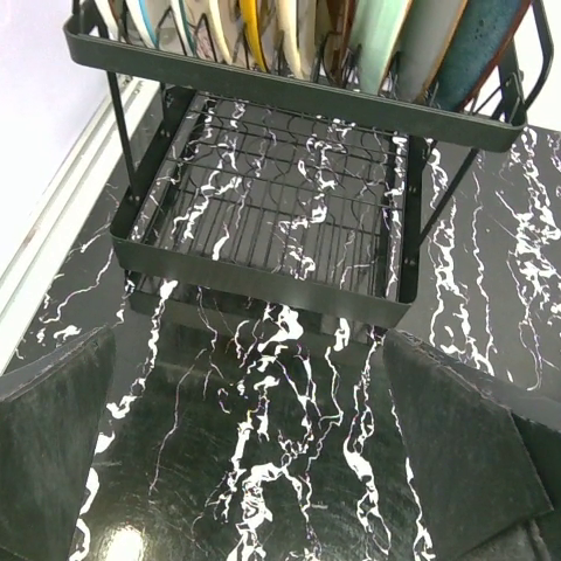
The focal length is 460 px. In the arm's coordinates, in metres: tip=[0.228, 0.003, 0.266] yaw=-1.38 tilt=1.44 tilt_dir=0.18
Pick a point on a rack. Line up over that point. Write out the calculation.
Rack: pixel (261, 198)
Going straight down, the gripper lands at: (226, 482)
Gap right in the picture ≈ 0.026 m
Gap up in the picture ≈ 0.310 m
Picture right, in the arm's axes = (cos(yaw), sin(yaw)) = (cos(-1.38), sin(-1.38)) = (0.190, -0.982)
Picture up, in the arm's axes = (-sin(yaw), cos(yaw)) = (0.982, 0.190)
Move = gap right * picture right + gap up * picture up = 0.026 * (0.190, -0.982) + 0.310 * (0.982, 0.190) = (0.309, 0.033) m
Goal = tip + move = (0.228, 0.003) + (0.309, 0.033) = (0.537, 0.036) m
Length of the move = sqrt(0.309^2 + 0.033^2) = 0.311 m
Already lined up (within 0.02 m)? 0.311 >= 0.02, so no
